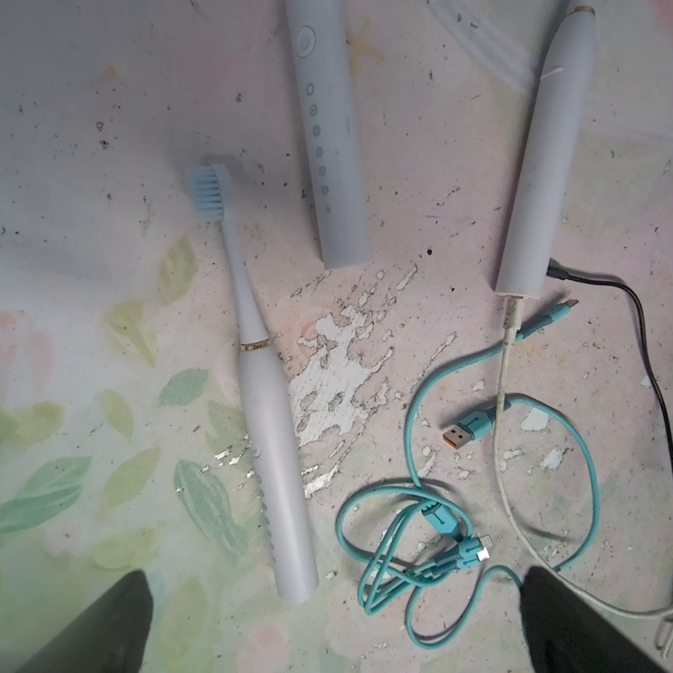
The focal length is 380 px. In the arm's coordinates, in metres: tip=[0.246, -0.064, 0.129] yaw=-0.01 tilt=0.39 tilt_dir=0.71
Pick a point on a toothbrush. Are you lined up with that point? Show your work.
Toothbrush: at (263, 382)
Going straight down, the gripper lands at: (276, 428)
Error right in the image ≈ -0.006 m
Error up in the image ≈ 0.022 m
Image right, in the arm's axes = (cos(yaw), sin(yaw)) = (cos(-0.01), sin(-0.01)) = (1.000, -0.010)
Image up, in the arm's axes = (-sin(yaw), cos(yaw)) = (0.010, 1.000)
Move = error right * image right + error up * image up = -0.006 * (1.000, -0.010) + 0.022 * (0.010, 1.000) = (-0.006, 0.022) m
Target = tip + move = (0.246, -0.064) + (-0.006, 0.022) = (0.240, -0.042) m
Length of the move = sqrt((-0.006)^2 + 0.022^2) = 0.023 m
Lined up (within 0.02 m)? 0.023 >= 0.02, so no
